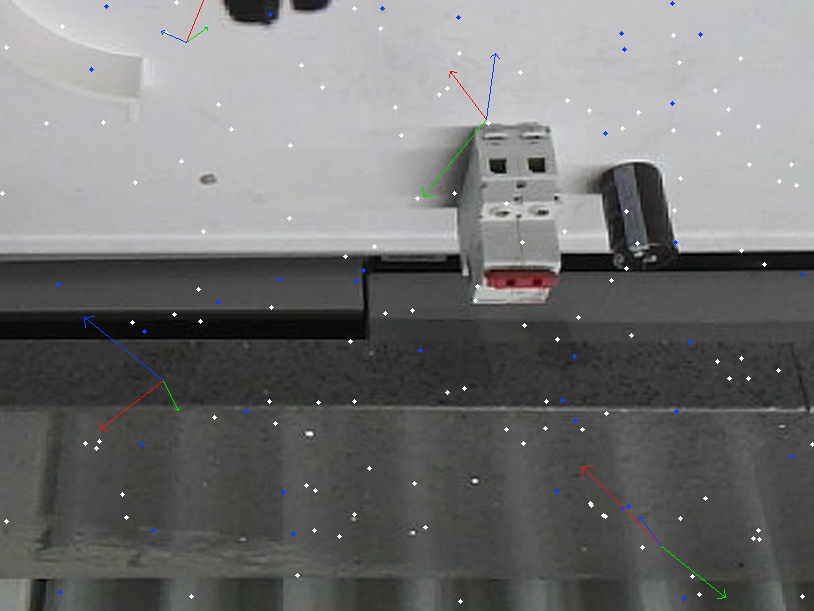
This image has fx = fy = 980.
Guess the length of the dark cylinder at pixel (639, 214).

Roughly 0.053 meters.

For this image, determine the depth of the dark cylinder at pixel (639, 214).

Roughly 0.481 meters.

